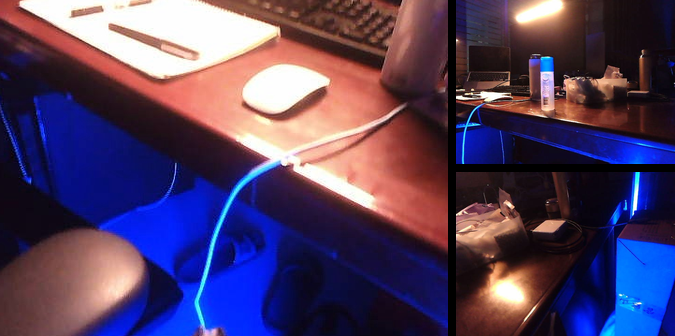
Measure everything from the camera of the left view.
For alignment with the chair armrest near (38,304), is a left correction of the hand required?
yep
How much reach is still needed along the approach axis to get level with the chair armrest near (38,304)?
12.8 cm
